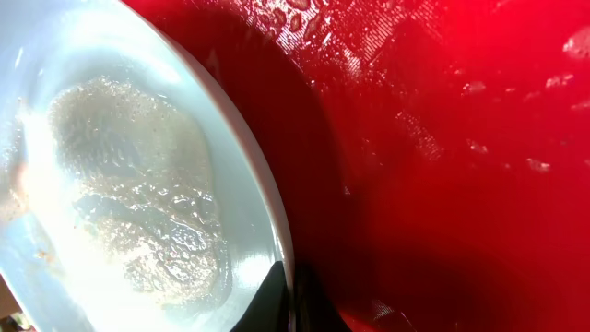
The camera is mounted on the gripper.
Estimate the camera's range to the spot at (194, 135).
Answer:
102 mm
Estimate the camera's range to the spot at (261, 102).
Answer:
88 mm
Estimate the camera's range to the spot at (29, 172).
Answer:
151 mm
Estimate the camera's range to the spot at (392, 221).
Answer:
72 mm
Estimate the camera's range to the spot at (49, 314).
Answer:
160 mm
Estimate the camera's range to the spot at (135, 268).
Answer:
134 mm
